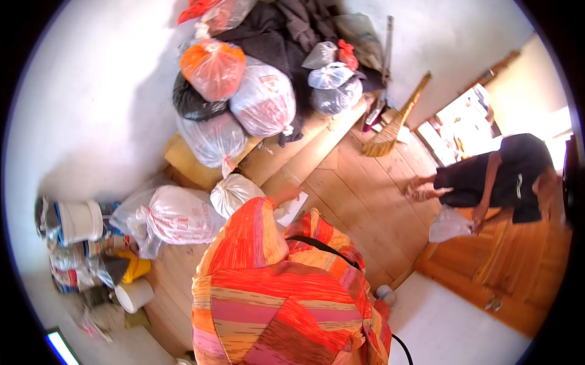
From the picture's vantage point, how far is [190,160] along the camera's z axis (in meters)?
1.007

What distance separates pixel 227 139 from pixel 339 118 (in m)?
0.753

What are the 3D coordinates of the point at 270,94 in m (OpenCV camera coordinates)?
(-0.093, -0.387, 0.749)

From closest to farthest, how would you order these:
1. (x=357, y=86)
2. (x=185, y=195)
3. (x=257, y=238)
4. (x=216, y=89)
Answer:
(x=257, y=238) < (x=216, y=89) < (x=357, y=86) < (x=185, y=195)

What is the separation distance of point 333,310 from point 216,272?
5.27 inches

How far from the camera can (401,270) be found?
1227 mm

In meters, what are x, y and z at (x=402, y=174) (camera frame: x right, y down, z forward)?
(0.883, -0.069, 1.306)

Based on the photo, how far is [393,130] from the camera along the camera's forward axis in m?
1.162

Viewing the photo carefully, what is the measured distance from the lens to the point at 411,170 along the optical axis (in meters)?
1.305

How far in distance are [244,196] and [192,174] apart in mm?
384

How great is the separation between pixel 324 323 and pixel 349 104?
99.3 centimetres

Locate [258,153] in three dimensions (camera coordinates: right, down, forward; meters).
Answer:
(-0.204, -0.182, 1.130)

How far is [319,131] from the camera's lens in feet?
3.794

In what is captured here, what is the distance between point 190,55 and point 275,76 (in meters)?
0.397

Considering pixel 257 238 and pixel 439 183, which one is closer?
pixel 257 238

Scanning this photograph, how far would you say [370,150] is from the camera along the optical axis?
133.7cm

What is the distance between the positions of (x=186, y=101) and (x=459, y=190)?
1586 mm

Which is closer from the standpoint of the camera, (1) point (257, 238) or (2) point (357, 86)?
(1) point (257, 238)

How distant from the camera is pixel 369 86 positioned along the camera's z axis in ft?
3.453

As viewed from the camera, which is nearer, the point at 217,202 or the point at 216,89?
the point at 216,89

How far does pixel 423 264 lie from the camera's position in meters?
1.118

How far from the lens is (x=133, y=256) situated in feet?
4.033

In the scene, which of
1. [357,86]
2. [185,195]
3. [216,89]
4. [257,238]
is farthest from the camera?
[185,195]
